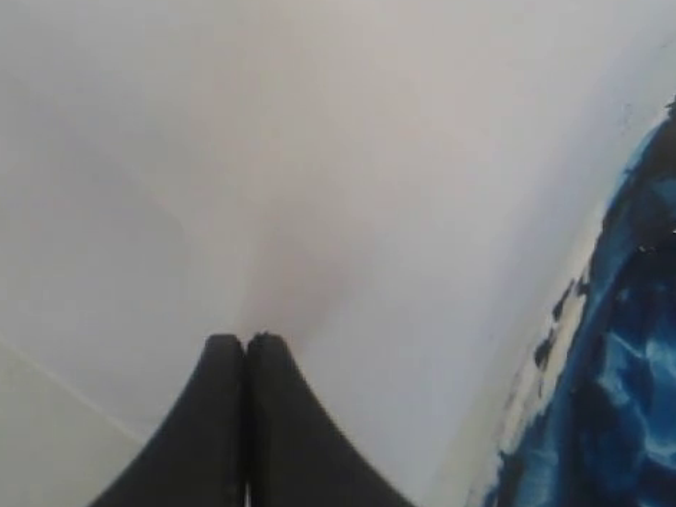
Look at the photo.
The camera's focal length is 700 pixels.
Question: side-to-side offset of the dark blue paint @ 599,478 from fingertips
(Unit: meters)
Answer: right 0.080 m

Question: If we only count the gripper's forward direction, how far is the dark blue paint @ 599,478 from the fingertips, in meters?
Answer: 0.027 m

